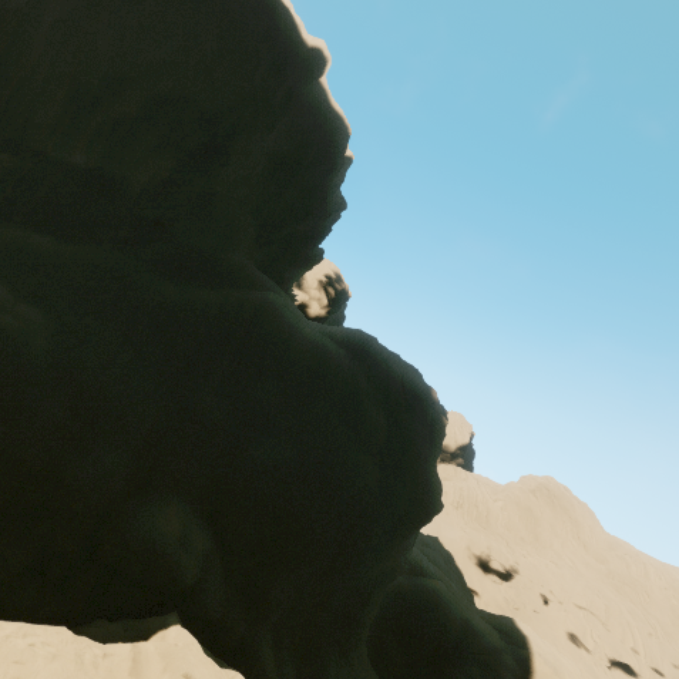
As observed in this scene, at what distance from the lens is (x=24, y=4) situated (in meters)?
20.6

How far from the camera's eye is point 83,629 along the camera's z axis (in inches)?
622

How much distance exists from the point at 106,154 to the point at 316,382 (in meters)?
18.7

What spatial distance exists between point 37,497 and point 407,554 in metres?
21.6

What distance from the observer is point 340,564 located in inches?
986

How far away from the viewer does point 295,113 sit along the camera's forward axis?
3459 cm

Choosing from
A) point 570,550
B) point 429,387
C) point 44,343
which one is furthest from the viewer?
point 570,550

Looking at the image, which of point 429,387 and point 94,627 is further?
point 429,387

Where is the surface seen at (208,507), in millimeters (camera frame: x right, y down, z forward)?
(-6520, 8219, 22924)

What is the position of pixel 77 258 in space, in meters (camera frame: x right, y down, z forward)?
(-13.67, -4.26, 22.81)

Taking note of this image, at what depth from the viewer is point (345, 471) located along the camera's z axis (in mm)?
25372

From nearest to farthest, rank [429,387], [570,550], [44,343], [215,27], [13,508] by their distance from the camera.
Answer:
[13,508], [44,343], [215,27], [429,387], [570,550]

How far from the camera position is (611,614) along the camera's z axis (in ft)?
203

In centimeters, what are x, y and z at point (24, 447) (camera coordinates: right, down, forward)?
(-1137, 386, 1623)

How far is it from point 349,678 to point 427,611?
9.75m

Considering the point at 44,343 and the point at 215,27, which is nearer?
the point at 44,343

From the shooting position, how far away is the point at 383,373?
3355cm

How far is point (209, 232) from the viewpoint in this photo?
29.6m

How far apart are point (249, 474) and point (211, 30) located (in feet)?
80.5

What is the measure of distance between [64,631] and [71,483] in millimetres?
5620

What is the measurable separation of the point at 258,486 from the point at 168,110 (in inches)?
848

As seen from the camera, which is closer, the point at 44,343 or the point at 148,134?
the point at 44,343

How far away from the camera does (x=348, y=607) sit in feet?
88.0
